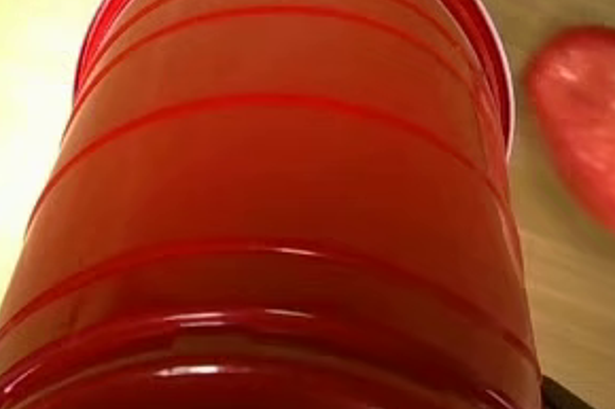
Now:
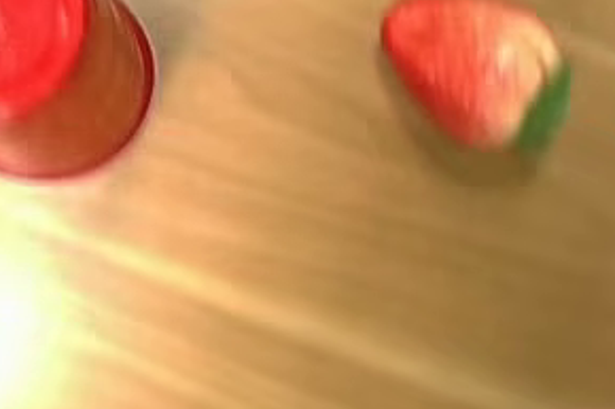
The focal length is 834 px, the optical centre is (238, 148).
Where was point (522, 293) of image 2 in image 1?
out of view
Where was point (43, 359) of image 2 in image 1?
hidden
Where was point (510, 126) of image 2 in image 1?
out of view
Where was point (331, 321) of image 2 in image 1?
hidden
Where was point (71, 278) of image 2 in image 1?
hidden
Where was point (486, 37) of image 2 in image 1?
out of view
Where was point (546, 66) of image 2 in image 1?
out of view
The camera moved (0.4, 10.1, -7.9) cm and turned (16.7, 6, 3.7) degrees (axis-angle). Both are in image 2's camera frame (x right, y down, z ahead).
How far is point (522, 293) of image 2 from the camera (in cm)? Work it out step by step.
In image 1: out of view, so can't triangulate
Estimated depth ≈ 36.6 cm
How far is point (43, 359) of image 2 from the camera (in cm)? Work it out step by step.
In image 1: hidden, so can't triangulate
Estimated depth ≈ 35.0 cm
